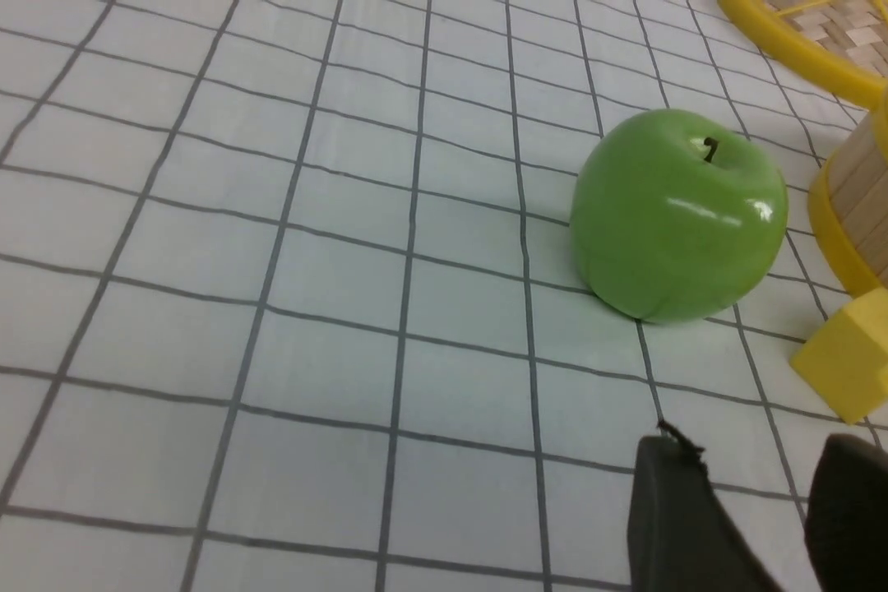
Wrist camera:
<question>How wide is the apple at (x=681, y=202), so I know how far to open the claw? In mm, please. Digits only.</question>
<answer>76</answer>
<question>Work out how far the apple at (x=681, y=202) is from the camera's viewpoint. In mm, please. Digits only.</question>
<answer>252</answer>
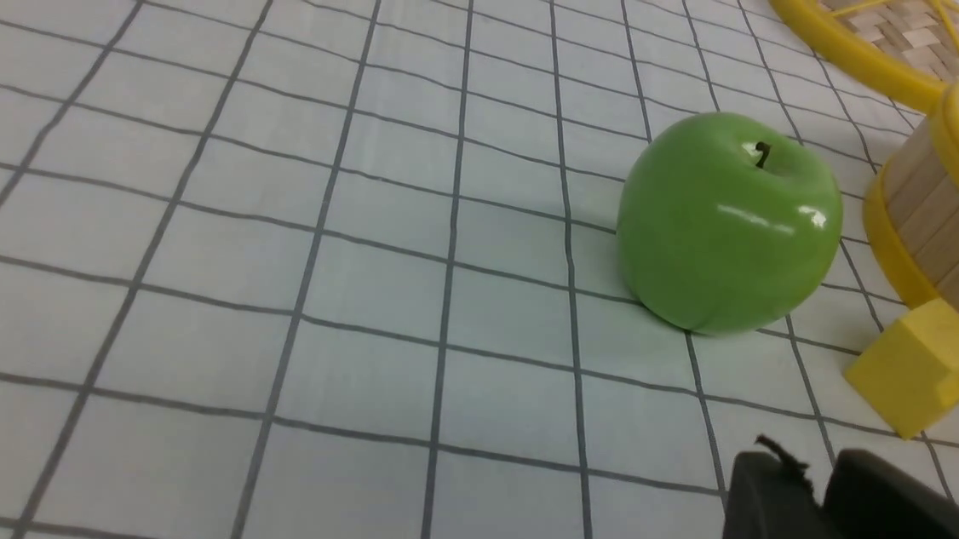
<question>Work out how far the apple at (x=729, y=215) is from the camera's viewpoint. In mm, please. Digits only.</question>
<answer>253</answer>
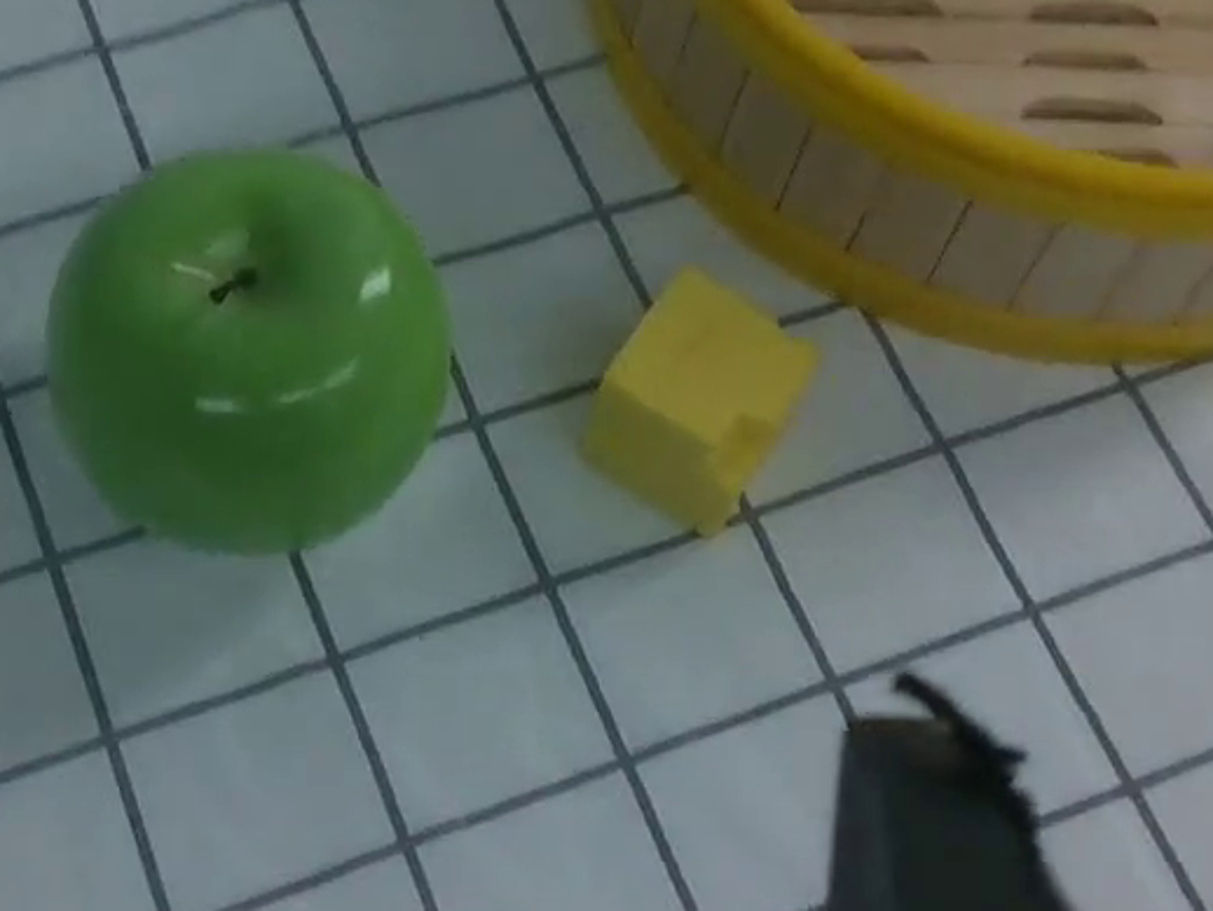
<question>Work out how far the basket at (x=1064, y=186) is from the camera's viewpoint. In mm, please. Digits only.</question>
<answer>422</answer>
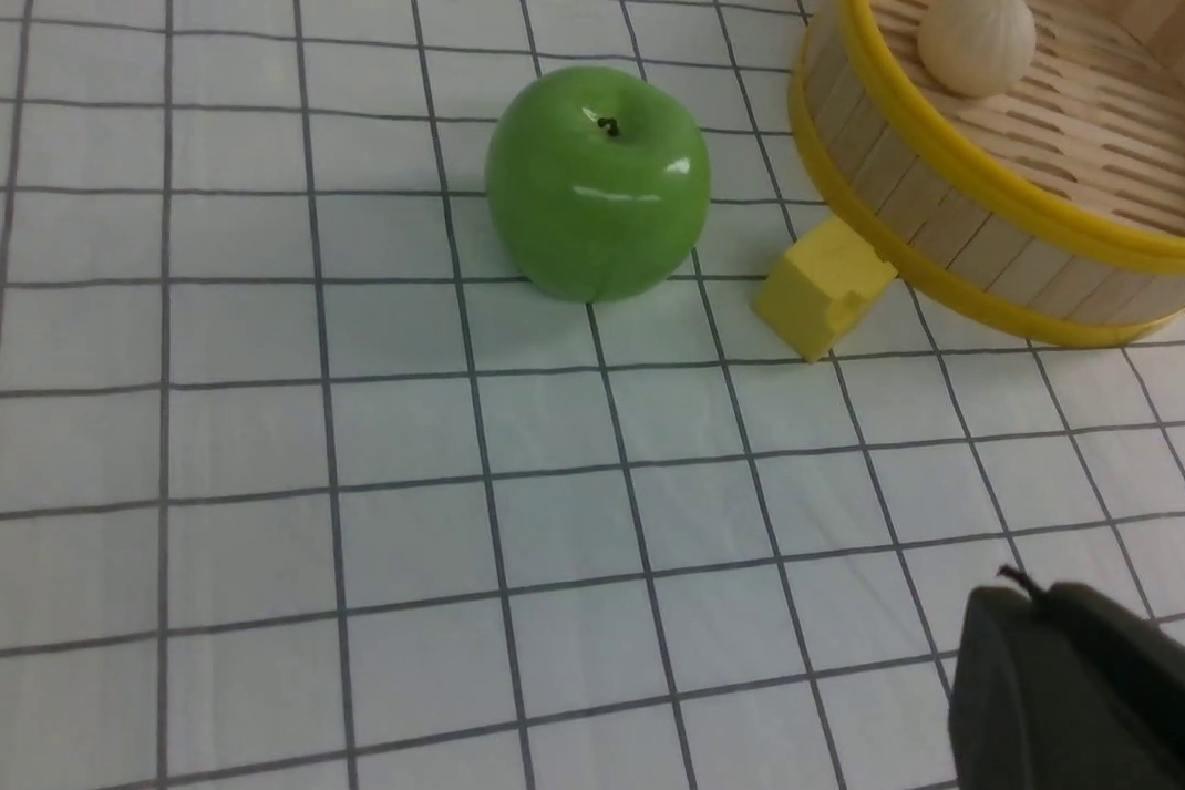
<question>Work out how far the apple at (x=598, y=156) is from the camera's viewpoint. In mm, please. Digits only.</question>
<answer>320</answer>
